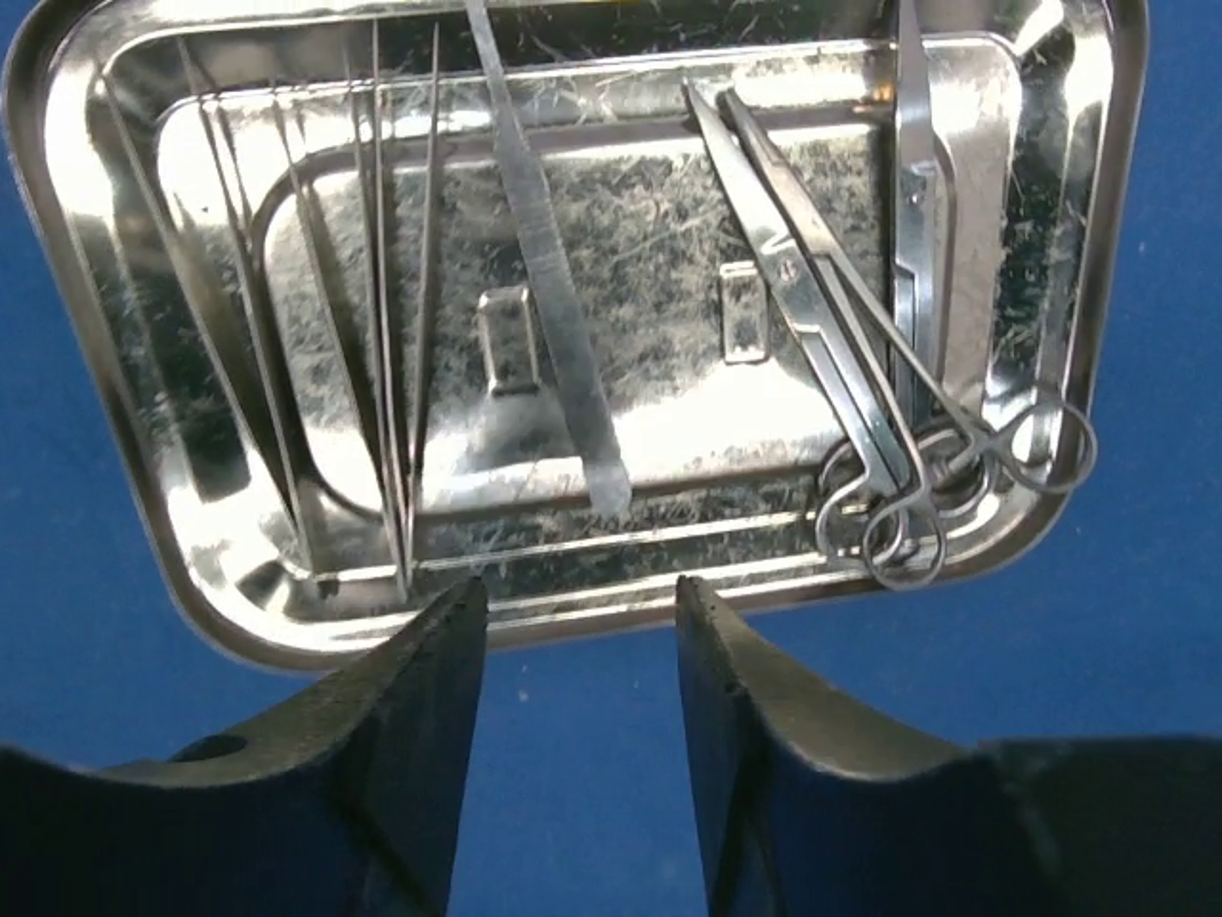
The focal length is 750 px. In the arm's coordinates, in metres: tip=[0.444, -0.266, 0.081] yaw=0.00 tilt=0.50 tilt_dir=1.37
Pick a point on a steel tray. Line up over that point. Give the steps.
Steel tray: at (728, 428)
Going straight down, the gripper lands at: (567, 488)
Gap right in the picture ≈ 0.042 m
Gap up in the picture ≈ 0.016 m
Picture right, in the arm's axes = (cos(yaw), sin(yaw)) = (cos(0.00), sin(0.00)) = (1.000, 0.000)
Picture up, in the arm's axes = (-sin(yaw), cos(yaw)) = (0.000, 1.000)
Move = gap right × picture right + gap up × picture up = 0.042 × (1.000, 0.000) + 0.016 × (0.000, 1.000) = (0.042, 0.016) m
Target = tip + move = (0.444, -0.266) + (0.042, 0.016) = (0.486, -0.250) m
Distance to move = √(0.042² + 0.016²) = 0.045 m
Lined up before moving (within 0.02 m)? 0.045 ≥ 0.02, so no
